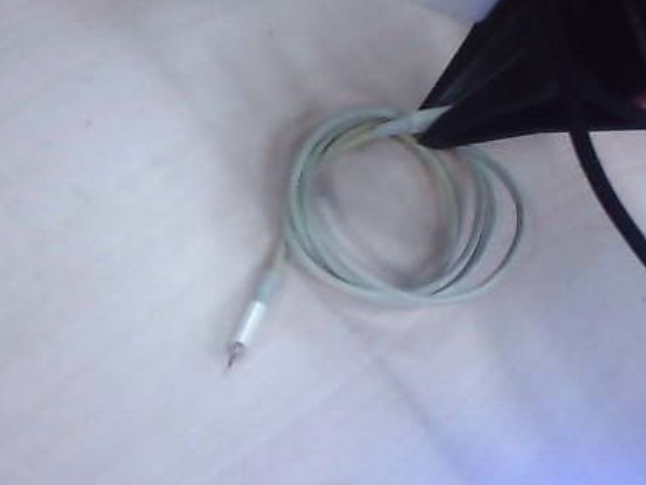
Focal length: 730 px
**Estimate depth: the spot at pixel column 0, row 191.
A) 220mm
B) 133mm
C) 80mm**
A

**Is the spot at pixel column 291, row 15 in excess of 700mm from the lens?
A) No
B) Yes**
A

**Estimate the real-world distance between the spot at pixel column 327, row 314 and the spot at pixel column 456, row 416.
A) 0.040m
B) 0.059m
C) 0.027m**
B

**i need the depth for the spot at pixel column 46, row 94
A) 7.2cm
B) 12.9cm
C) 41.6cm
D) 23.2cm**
D

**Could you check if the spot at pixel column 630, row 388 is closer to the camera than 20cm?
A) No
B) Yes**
A

